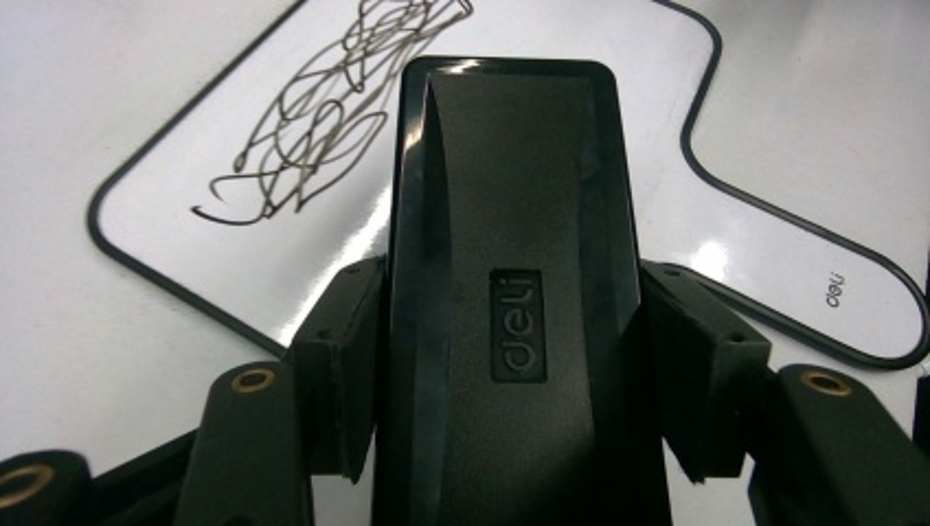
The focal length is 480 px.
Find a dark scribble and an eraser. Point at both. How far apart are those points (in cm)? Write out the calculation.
Dark scribble: pixel (319, 108), depth ≈ 17.2 cm
Eraser: pixel (509, 272), depth ≈ 8.0 cm
Difference across the image ≈ 8.3 cm
Depth difference = 17.2 − 8.0 = 9.2 cm
Total distance = √(difference across the image² + depth difference²) = √(8.3² + 9.2²) = 12.4 cm
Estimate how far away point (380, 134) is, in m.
0.169
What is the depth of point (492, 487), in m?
0.068
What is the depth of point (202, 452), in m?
0.052
